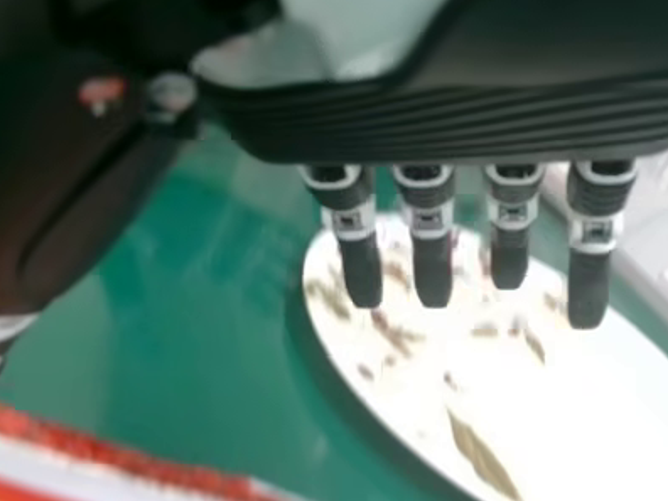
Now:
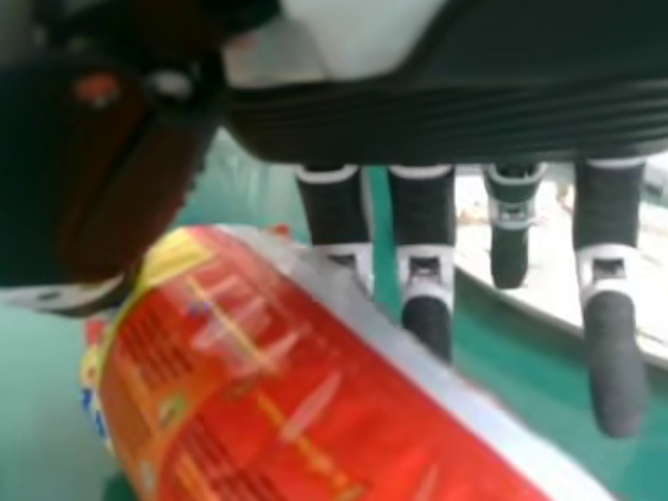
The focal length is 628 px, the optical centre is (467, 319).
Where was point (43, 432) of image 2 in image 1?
out of view
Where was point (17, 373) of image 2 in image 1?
out of view
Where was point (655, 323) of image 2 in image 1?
[495, 426]
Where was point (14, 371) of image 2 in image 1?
out of view
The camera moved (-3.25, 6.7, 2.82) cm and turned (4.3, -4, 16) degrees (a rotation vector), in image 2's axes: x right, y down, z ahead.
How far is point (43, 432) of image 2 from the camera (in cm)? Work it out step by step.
Match in image 1: out of view, so can't triangulate
Estimated depth: about 13.0 cm
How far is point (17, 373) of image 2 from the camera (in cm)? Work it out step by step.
Match in image 1: out of view, so can't triangulate
Estimated depth: about 14.8 cm
